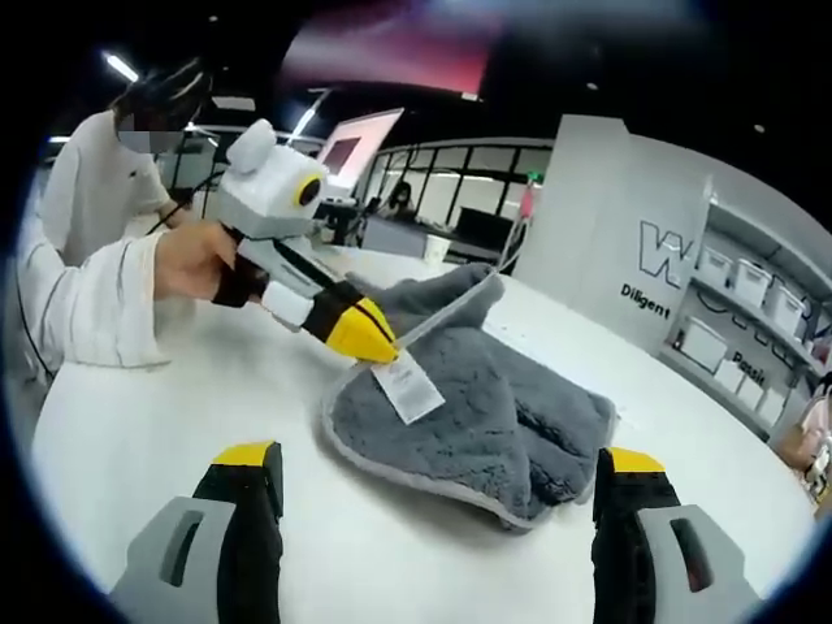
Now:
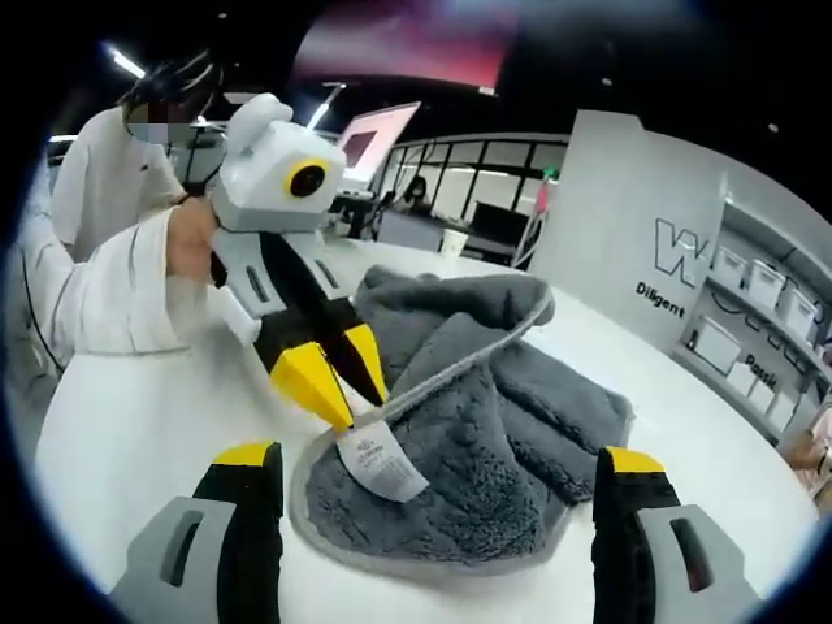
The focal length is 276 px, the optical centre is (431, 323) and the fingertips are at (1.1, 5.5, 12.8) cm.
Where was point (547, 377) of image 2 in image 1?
[527, 380]
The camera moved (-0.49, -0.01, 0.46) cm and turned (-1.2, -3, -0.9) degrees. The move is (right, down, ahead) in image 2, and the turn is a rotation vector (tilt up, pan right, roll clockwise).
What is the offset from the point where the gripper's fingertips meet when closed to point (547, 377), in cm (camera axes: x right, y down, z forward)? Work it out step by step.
In image 1: (527, 380)
Lens distortion: small
Without the rotation = (527, 380) rotated by (1.2, 3, 0.9) degrees = (542, 377)
Shift in x = 542 - 547 = -5 px, too small to triangulate
Depth: about 24.1 cm
Right of the camera: about 11.0 cm
Down from the camera: about 5.1 cm
From the fingertips = (right, down, depth) - fingertips = (11.0, 5.1, 24.1) - (1.1, 5.5, 12.8) = (9.9, -0.4, 11.3) cm
Is that point where the fingertips would close? no
